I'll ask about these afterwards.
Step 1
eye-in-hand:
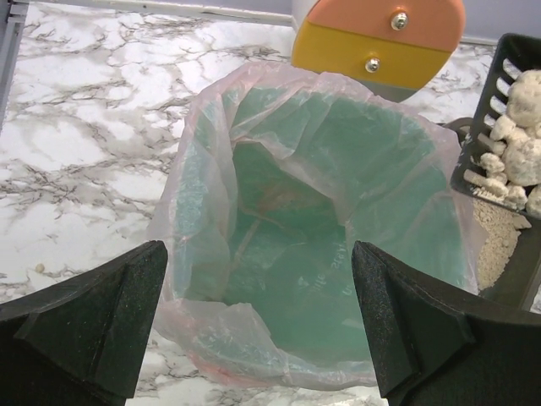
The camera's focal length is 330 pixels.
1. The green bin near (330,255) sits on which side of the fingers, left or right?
Right
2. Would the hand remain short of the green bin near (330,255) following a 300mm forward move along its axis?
No
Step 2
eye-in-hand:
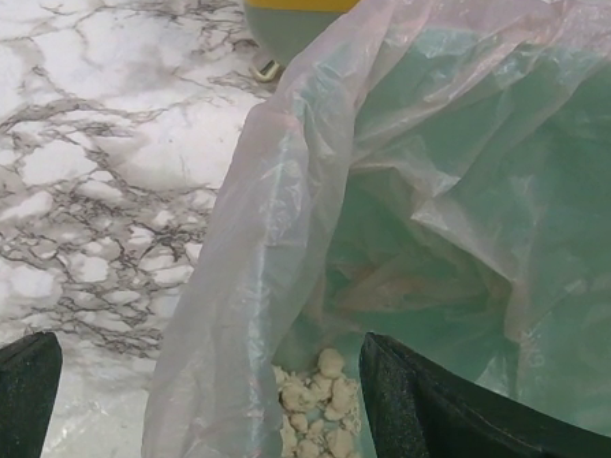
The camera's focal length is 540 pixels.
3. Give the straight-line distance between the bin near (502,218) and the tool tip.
173mm
